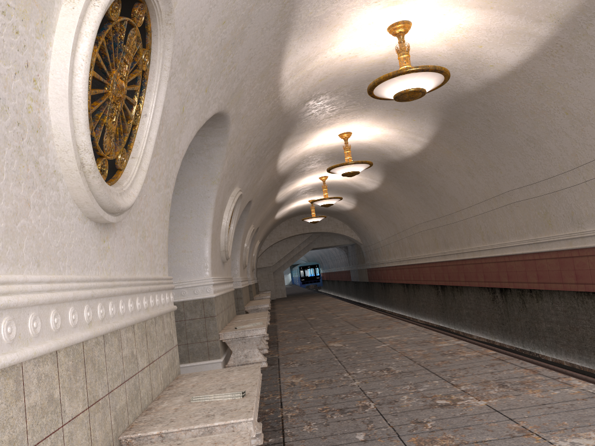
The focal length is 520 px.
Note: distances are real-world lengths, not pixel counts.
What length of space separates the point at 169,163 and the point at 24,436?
2.50 m

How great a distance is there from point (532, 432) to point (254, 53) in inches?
151

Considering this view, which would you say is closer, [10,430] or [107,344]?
[10,430]

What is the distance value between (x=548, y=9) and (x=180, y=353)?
5886 millimetres

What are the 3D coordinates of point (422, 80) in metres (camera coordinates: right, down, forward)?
(1.46, -1.67, 6.04)

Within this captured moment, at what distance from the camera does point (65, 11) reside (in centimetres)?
180

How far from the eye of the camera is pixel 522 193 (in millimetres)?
9323

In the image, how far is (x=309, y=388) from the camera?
16.6 ft

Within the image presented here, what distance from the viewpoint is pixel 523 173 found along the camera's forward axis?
8.99 metres

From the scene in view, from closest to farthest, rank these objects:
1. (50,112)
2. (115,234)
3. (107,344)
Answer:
(50,112) < (107,344) < (115,234)

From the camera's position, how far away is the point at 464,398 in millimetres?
4045

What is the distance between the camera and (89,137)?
6.37 feet

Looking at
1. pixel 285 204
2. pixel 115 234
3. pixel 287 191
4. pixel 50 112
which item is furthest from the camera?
pixel 285 204

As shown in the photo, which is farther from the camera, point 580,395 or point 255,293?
point 255,293

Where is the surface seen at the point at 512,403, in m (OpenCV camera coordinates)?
(1.56, 1.31, 3.75)

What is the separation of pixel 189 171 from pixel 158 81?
11.4 feet

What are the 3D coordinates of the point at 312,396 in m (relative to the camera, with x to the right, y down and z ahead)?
(0.14, 1.59, 4.71)

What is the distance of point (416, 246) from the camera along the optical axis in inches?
660

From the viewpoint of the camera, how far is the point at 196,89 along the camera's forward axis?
3.93 meters

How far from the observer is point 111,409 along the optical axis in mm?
2271

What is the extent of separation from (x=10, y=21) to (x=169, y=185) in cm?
240

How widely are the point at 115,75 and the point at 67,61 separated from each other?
0.54 meters

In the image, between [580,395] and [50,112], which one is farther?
[580,395]
